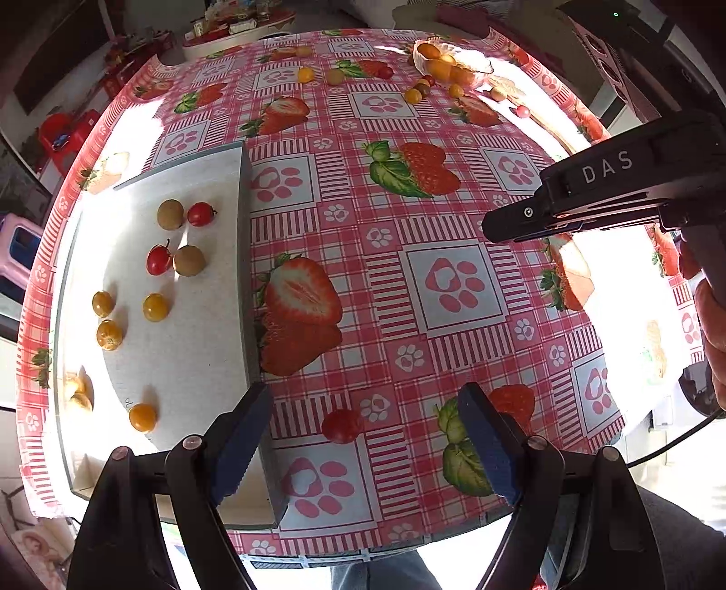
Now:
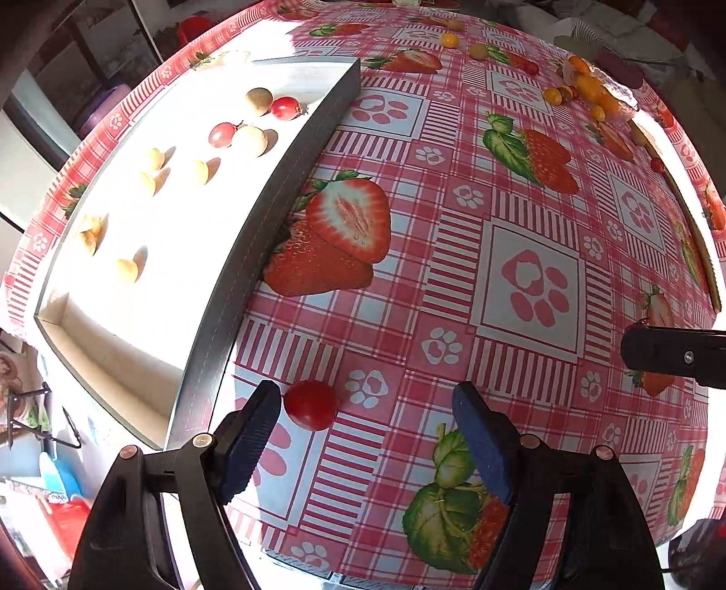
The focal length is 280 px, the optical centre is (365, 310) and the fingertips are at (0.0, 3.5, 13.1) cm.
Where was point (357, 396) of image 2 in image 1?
[372, 416]
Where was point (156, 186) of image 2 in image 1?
[121, 328]
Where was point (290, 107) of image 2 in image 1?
[205, 213]
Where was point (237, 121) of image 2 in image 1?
[164, 242]
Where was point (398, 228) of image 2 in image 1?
[340, 288]
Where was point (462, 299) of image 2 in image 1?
[407, 319]
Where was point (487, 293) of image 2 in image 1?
[422, 306]
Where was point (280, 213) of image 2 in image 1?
[251, 316]
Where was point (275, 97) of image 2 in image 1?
[186, 206]
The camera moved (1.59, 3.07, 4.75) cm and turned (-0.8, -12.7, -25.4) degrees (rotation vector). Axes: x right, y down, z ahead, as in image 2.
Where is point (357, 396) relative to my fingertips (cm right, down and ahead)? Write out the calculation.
In image 1: (372, 416)
Lens distortion: too large to triangulate
Depth by eye ≈ 12.5 cm
Right of the camera ≈ -0.4 cm
Down from the camera ≈ 4.0 cm
Offset = (right, down, depth) - fingertips = (-0.4, 4.0, 12.5) - (0.0, 3.5, 13.1) = (-0.4, 0.5, -0.6) cm
Between the fingers? yes
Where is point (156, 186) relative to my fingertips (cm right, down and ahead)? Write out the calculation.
In image 1: (121, 328)
Lens distortion: significant, but it mostly cancels in the depth
Without the rotation = (121, 328) rotated by (0.8, 12.7, 25.4) degrees = (226, 243)
Shift in x = 226 - 156 = 70 px
Pixels from centre = 226 - 365 = -139 px
Depth = (focal length · move right - pixels from centre · move ahead) / shift = (280 · 1.59 - (-139) · 4.75) / 70 = (445.2 - (-660.25)) / 70 = 1105.45 / 70 = 15.8 cm
Right of the camera ≈ -16.4 cm
Down from the camera ≈ -9.7 cm
Offset = (right, down, depth) - fingertips = (-16.4, -9.7, 15.8) - (0.0, 3.5, 13.1) = (-16.4, -13.2, 2.7) cm
Between the fingers? no
